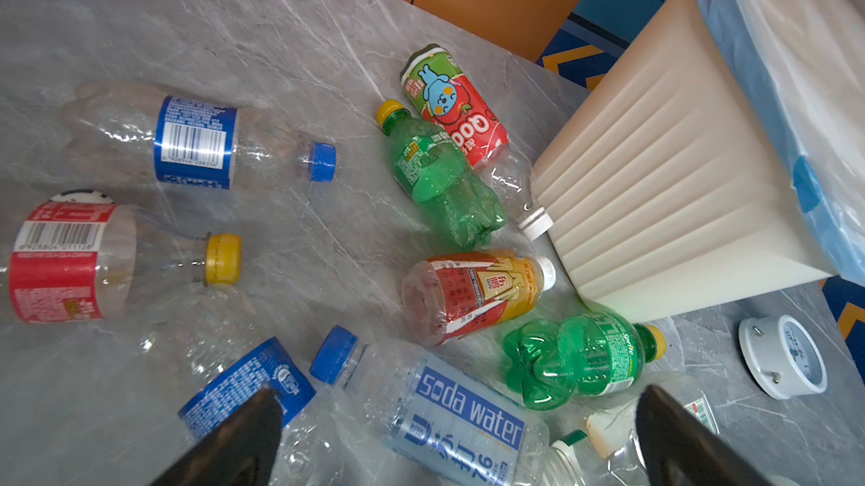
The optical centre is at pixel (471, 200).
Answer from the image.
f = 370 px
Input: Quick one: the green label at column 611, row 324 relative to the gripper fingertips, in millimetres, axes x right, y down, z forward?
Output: (128, 49, 219)
